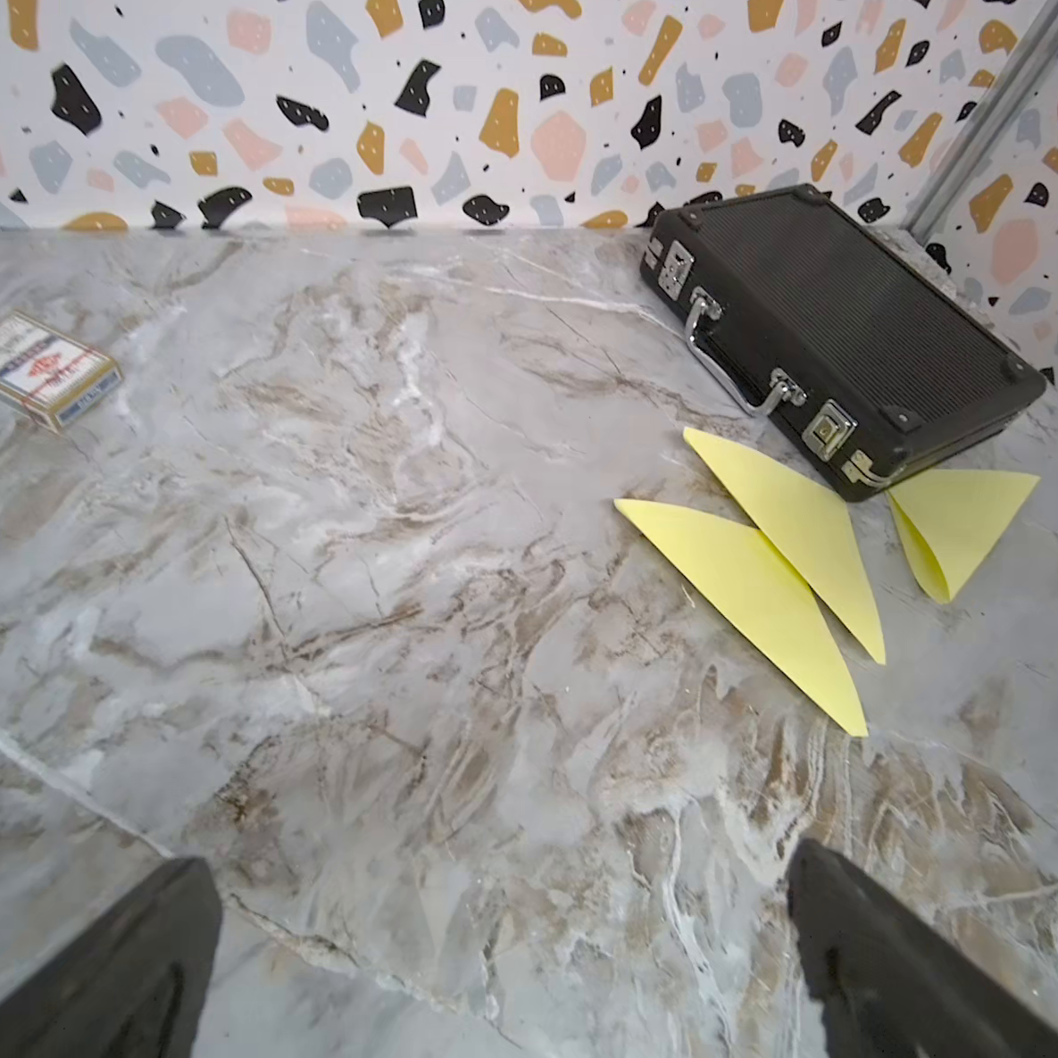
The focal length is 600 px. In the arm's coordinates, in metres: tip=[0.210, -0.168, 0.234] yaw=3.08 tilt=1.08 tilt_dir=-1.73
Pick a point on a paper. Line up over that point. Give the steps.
Paper: pixel (743, 591)
Going straight down, the gripper lands at: (417, 941)
Offset right in the picture ≈ 0.204 m
Offset up in the picture ≈ 0.189 m
Picture right, in the arm's axes = (cos(yaw), sin(yaw)) = (cos(3.08), sin(3.08)) = (-0.998, 0.062)
Picture up, in the arm's axes = (-sin(yaw), cos(yaw)) = (-0.062, -0.998)
Move = offset right × picture right + offset up × picture up = 0.204 × (-0.998, 0.062) + 0.189 × (-0.062, -0.998) = (-0.215, -0.176) m
New position = tip + move = (0.210, -0.168) + (-0.215, -0.176) = (-0.005, -0.344) m
Distance to move = √((-0.215)² + (-0.176)²) = 0.278 m
Lined up to begin with (within 0.02 m)? 0.278 ≥ 0.02, so no
